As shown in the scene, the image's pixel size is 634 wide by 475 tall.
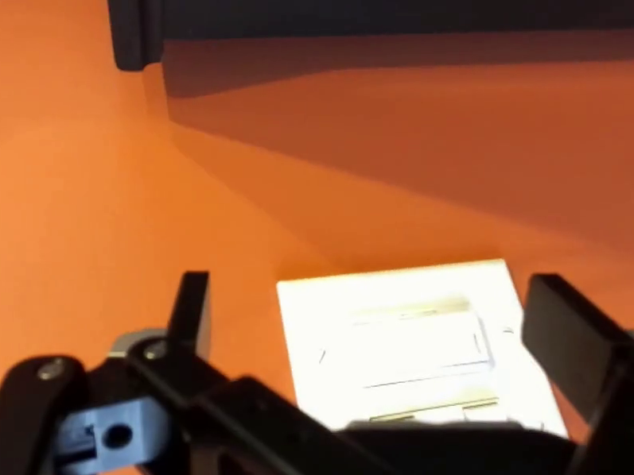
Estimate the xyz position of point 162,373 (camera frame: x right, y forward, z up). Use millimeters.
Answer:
(-29, 106, -25)

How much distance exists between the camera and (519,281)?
31.5cm

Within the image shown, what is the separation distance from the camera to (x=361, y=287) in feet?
0.954

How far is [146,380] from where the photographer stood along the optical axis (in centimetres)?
10.5

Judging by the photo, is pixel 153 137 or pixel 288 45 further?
pixel 288 45

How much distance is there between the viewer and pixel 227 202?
296 millimetres

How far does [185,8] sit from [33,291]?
15.0cm

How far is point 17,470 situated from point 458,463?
0.065 meters

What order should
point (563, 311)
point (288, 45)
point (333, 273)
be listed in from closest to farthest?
point (563, 311) → point (333, 273) → point (288, 45)

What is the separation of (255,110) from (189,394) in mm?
246

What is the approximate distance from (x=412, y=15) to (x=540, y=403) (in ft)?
0.668

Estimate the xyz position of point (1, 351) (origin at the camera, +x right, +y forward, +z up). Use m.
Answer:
(-0.137, 0.242, -0.050)

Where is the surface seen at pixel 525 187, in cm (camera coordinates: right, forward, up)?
(11.5, 34.0, 2.9)

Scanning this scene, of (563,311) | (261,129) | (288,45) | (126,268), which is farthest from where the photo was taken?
(288,45)

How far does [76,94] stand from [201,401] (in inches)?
10.13

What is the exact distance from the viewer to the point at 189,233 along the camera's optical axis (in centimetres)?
28.5

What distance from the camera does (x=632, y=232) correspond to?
339mm

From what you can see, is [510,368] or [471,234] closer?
[510,368]

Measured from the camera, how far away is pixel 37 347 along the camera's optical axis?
0.247 meters

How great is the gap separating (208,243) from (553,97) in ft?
0.760

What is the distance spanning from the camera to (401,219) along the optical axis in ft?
1.035

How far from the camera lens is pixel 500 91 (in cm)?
36.4

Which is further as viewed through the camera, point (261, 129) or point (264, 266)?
point (261, 129)
